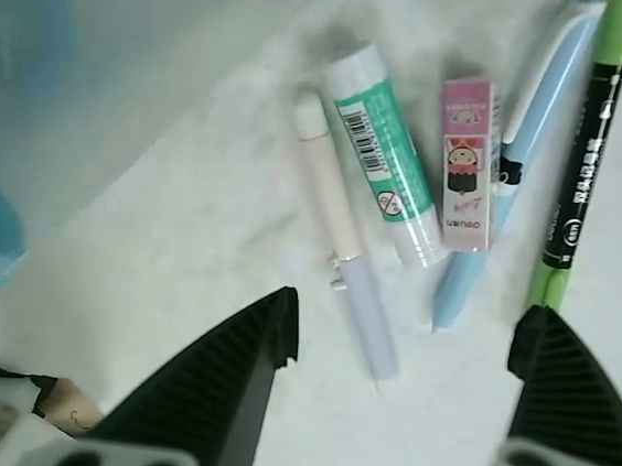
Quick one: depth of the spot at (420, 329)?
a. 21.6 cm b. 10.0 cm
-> a.
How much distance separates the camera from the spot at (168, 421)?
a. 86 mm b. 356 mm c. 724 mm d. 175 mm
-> a.
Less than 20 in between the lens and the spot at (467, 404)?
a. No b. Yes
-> b.
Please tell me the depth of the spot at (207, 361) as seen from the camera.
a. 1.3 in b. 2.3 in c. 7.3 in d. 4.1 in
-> d.
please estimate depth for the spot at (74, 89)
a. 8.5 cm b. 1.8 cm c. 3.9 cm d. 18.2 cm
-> d.
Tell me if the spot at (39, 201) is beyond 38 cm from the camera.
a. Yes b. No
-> b.
